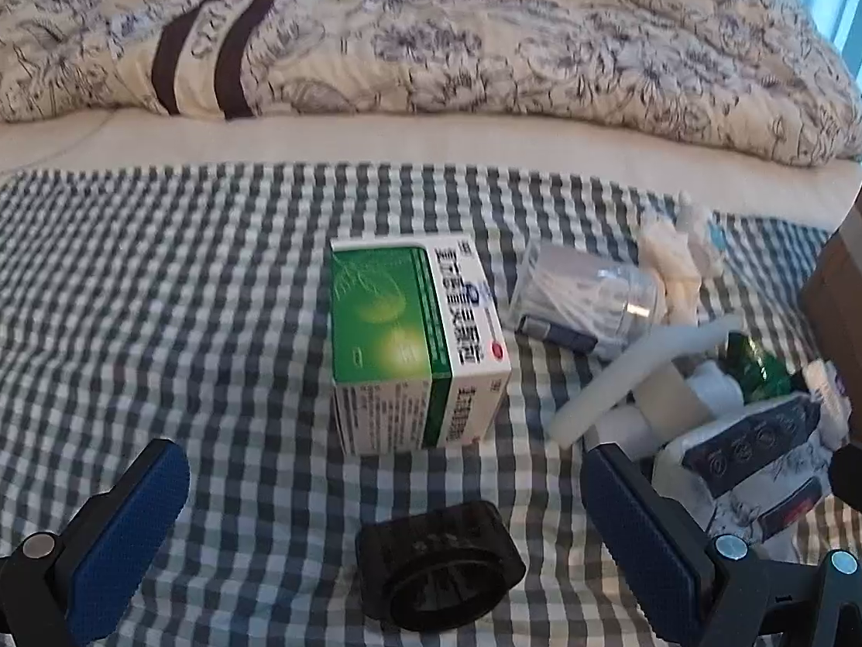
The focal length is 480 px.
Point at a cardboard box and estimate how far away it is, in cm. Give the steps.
Position in the image: (421, 360)
Endpoints: (333, 348), (503, 338)
Apparent size = √((503 − 333)² + (348 − 338)²) = 170 px
Physical size ≈ 7.4 cm
Depth = focal length × physical size ÷ apparent size = 480 × 7.4 ÷ 170 = 20.9 cm
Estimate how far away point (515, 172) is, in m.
0.40
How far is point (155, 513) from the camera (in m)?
0.09
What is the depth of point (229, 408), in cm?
26.8
